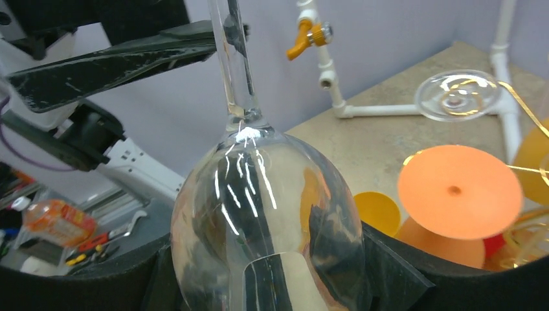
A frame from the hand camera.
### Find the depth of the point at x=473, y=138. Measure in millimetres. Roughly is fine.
591 millimetres

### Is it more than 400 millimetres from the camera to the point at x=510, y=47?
yes

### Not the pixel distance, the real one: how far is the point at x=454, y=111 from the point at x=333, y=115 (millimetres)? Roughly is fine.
535 millimetres

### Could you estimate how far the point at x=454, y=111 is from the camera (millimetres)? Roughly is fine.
264 millimetres

